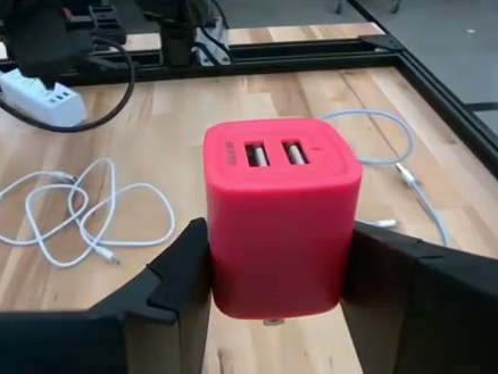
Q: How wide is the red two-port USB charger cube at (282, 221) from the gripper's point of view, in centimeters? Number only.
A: 3.2
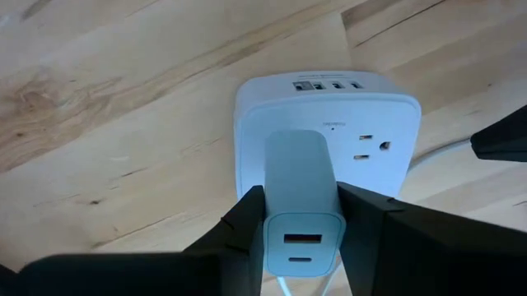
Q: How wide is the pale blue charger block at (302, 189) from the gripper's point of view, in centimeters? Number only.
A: 2.4
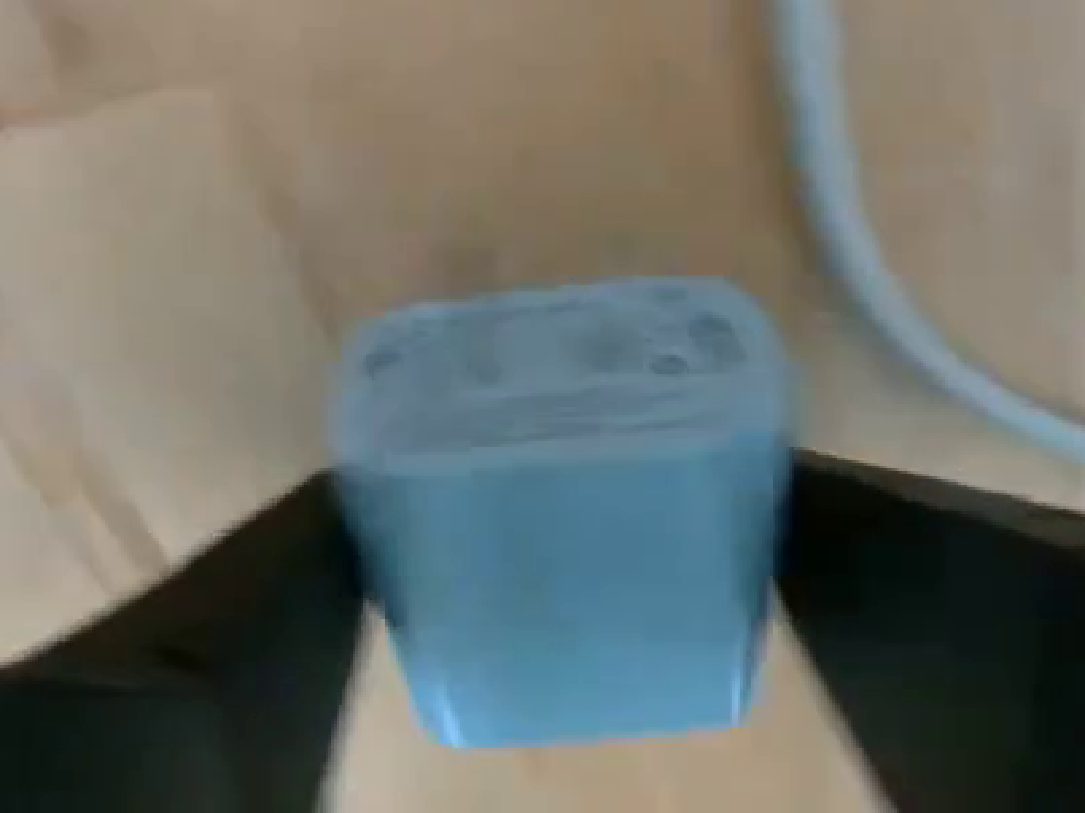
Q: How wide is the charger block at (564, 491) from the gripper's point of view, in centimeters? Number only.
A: 4.3
